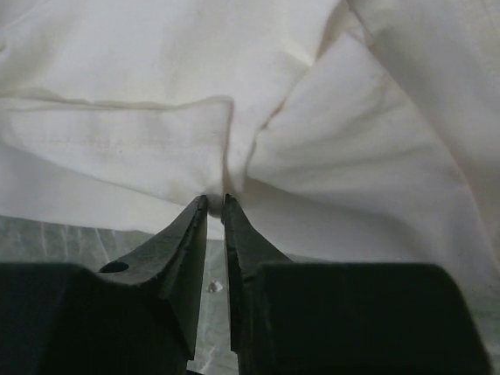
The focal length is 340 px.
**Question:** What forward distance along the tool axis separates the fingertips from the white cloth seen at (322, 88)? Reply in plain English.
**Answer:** The forward distance from the fingertips along the gripper's axis to the white cloth seen at (322, 88) is 0.015 m.

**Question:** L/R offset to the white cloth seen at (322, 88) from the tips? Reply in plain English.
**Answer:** For the fingers to line up with the white cloth seen at (322, 88), the hand should shift 0.038 m to the right.

